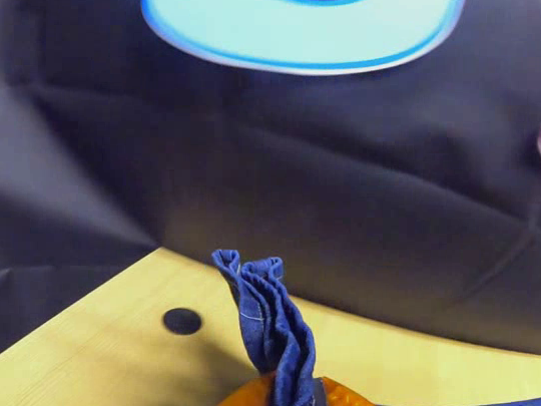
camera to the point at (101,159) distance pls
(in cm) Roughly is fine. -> 41
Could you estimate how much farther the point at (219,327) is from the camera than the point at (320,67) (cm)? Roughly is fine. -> 15
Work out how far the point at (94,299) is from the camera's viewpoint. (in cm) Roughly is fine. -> 40
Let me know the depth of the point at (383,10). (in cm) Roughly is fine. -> 20
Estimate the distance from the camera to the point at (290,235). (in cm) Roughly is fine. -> 38
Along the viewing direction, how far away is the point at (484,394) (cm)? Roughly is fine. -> 30
